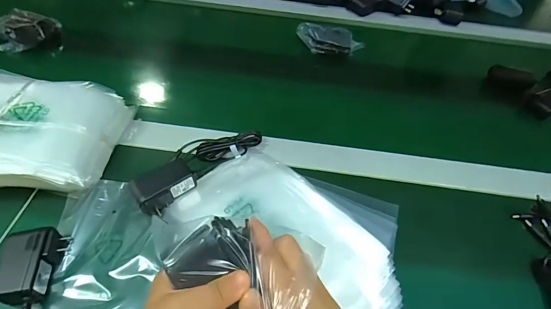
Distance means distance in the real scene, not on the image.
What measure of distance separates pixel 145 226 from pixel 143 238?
1.5 centimetres

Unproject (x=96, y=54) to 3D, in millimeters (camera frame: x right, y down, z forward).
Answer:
(-610, -342, 1103)

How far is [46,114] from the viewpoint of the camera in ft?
1.320

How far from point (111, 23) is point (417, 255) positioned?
113.6 centimetres

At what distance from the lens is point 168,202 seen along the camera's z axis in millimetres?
394

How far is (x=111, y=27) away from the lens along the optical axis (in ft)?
3.560

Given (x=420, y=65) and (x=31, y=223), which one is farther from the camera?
(x=420, y=65)

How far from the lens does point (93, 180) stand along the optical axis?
401mm

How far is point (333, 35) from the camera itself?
2.150ft

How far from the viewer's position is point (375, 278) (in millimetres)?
337

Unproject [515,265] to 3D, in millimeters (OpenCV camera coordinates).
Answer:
(295, 137, 392)

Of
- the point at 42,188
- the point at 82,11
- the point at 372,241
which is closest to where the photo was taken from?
the point at 372,241

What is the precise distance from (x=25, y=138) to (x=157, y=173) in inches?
6.15

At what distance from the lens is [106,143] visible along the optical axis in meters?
0.427

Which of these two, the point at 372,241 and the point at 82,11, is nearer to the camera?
the point at 372,241

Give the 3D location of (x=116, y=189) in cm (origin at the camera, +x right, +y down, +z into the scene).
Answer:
(-19.9, 4.4, 40.0)

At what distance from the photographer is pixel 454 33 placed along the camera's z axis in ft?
2.558

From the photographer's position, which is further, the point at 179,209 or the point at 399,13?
the point at 399,13

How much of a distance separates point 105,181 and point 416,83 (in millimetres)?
1192

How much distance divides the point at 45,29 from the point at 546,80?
1.012 metres

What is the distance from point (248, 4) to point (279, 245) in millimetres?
712

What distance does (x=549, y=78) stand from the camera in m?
0.671

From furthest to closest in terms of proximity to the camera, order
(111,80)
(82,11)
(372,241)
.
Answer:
(111,80), (82,11), (372,241)
